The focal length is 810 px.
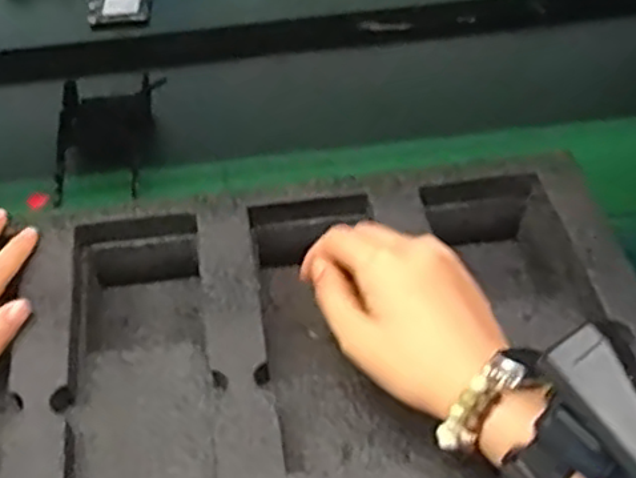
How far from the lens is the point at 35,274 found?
1.658 feet

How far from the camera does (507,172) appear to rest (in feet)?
1.868

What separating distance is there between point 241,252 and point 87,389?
0.416 ft

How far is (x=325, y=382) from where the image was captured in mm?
486

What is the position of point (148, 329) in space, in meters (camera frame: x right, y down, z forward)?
(-0.119, 0.063, 0.560)

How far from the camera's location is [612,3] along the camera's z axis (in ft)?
2.881

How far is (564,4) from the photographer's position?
875 millimetres

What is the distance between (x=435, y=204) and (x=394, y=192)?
0.035 metres

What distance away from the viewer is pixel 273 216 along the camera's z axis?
0.552m

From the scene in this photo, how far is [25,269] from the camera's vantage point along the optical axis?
50.5 cm

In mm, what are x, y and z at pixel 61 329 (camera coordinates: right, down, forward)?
(-154, 54, 476)

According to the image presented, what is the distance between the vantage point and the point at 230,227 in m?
0.523

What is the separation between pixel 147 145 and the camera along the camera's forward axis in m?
0.746

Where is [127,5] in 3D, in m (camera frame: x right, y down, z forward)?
(-0.213, -0.258, 0.875)
